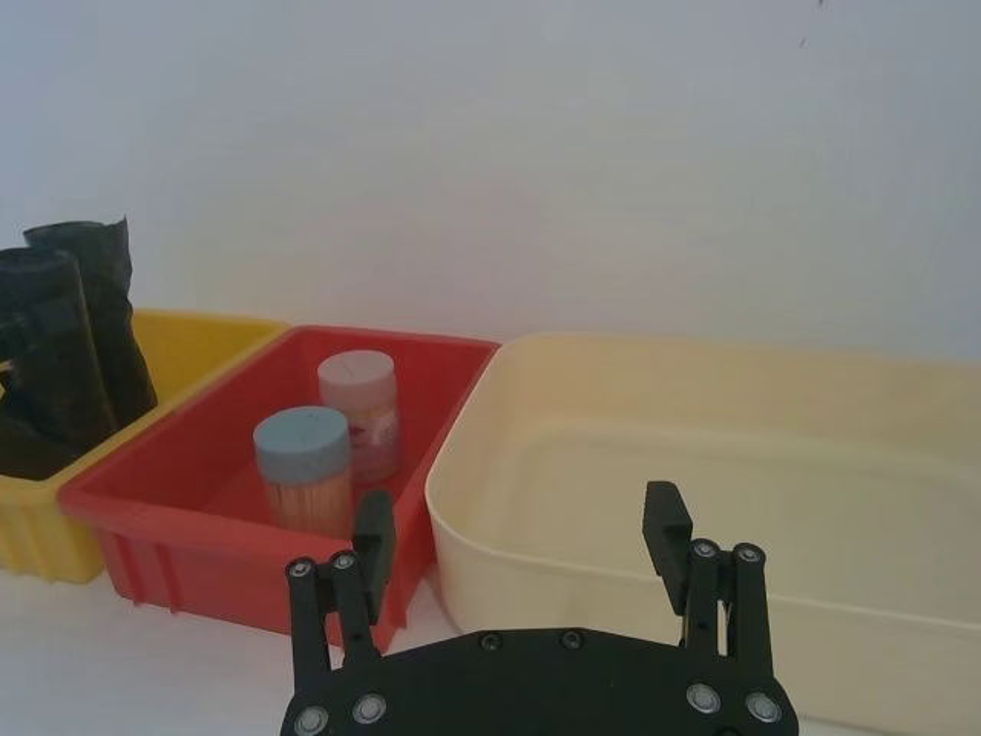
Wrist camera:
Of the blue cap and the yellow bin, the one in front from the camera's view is the blue cap.
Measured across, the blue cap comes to 4.6 centimetres.
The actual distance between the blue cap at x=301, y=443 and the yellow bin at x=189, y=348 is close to 27.4 centimetres.
